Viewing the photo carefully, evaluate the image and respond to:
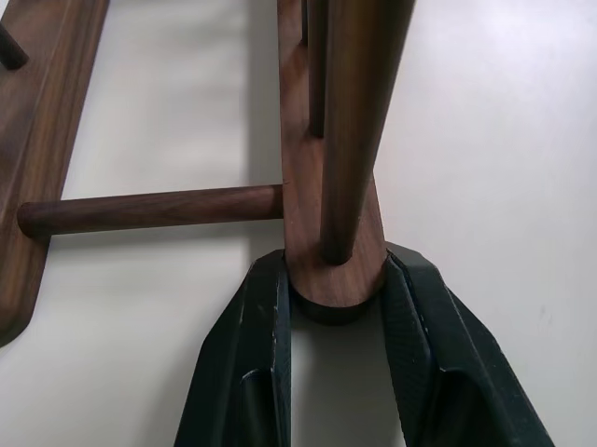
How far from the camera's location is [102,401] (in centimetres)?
9.2

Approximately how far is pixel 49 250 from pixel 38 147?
3.2 centimetres

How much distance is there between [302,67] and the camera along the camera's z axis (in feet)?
0.392

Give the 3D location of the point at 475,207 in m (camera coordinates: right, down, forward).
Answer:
(0.056, -0.006, 0.116)

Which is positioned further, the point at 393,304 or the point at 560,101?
the point at 560,101

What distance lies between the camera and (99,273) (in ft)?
0.356

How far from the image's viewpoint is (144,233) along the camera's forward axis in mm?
114

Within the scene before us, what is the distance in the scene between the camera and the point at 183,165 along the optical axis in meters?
0.129

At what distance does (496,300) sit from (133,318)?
0.331 ft

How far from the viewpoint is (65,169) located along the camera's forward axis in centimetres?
12.8

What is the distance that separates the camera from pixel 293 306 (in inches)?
3.99

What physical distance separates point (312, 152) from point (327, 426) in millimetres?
70

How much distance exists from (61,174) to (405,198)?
0.116 metres

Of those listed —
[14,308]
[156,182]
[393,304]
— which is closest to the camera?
[393,304]

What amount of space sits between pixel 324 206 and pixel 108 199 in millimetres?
63

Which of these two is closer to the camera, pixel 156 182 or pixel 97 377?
pixel 97 377

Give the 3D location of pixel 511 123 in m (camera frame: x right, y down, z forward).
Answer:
(0.078, -0.038, 0.134)

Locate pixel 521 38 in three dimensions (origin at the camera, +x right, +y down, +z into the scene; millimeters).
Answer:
(98, -82, 158)

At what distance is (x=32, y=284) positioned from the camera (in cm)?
10.6

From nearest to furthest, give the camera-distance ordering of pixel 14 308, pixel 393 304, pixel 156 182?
pixel 393 304, pixel 14 308, pixel 156 182

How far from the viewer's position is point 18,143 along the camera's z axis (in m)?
0.110

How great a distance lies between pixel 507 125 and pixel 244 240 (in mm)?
104
